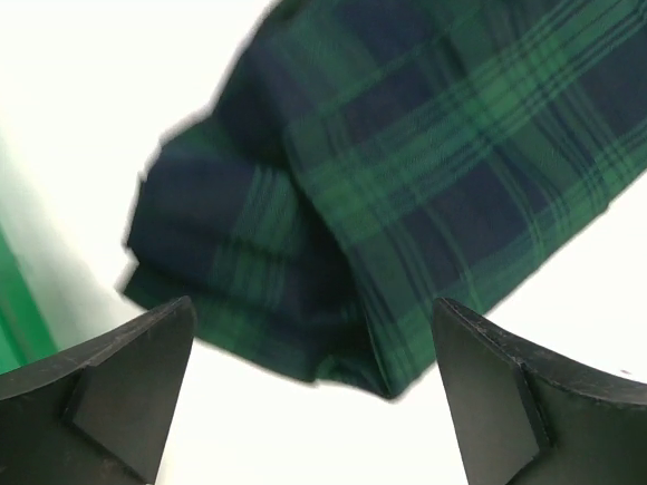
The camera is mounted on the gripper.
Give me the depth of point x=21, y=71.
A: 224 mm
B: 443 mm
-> A
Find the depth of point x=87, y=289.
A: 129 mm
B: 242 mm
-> B
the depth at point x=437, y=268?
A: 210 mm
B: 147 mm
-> A
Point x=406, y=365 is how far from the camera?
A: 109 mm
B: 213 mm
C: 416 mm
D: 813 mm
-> B
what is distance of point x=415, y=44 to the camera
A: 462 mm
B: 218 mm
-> B
